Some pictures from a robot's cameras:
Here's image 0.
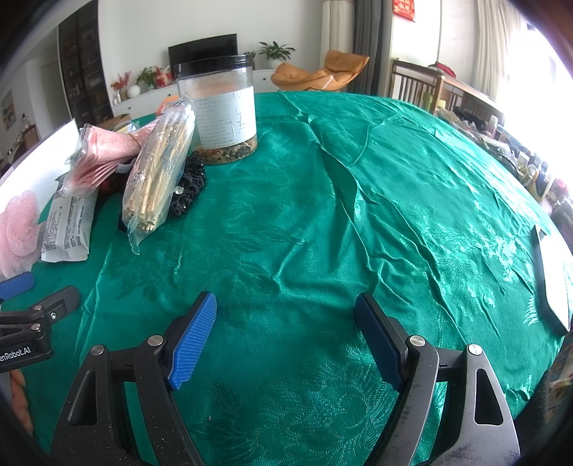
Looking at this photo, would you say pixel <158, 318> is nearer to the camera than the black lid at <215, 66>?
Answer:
Yes
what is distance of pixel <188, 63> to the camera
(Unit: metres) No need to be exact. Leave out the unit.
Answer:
0.15
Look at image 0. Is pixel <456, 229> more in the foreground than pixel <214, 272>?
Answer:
No
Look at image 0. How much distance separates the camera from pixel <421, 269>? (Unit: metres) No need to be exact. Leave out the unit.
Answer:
0.13
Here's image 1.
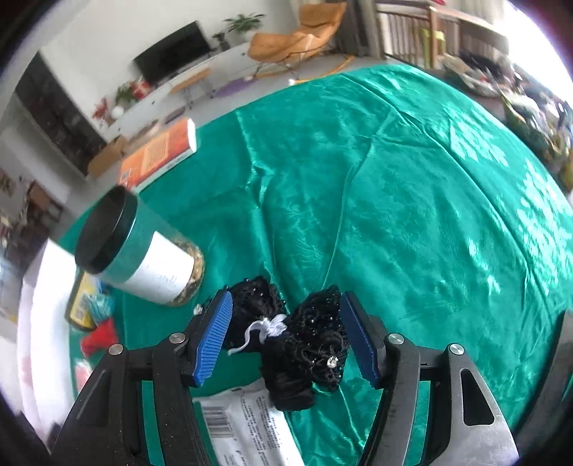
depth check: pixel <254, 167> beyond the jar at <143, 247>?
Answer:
Yes
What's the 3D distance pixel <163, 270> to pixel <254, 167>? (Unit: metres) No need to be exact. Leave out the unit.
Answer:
0.18
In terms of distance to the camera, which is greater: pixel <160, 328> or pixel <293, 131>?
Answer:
pixel <293, 131>
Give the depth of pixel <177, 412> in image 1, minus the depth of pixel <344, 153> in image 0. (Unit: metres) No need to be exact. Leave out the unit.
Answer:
-0.20
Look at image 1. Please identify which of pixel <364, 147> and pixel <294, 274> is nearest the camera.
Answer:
pixel <294, 274>
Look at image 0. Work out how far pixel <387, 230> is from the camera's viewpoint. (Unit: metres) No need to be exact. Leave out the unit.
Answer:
0.15
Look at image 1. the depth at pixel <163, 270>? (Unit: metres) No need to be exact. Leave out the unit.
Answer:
0.18
